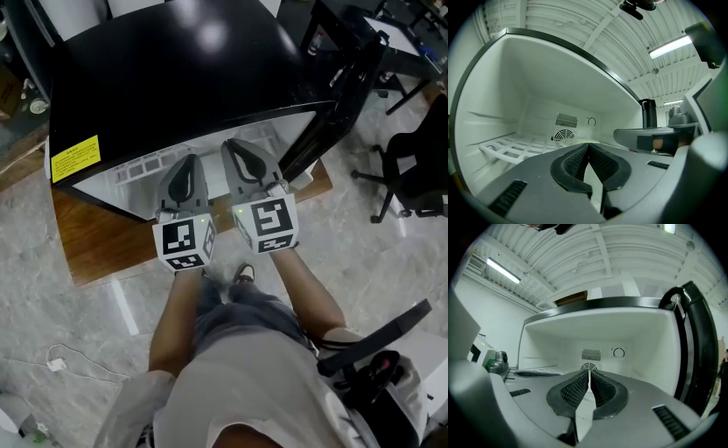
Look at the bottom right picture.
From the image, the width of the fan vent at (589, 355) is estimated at 58 millimetres.
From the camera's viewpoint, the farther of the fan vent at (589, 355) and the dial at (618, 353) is the fan vent.
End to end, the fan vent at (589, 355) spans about 102 millimetres.
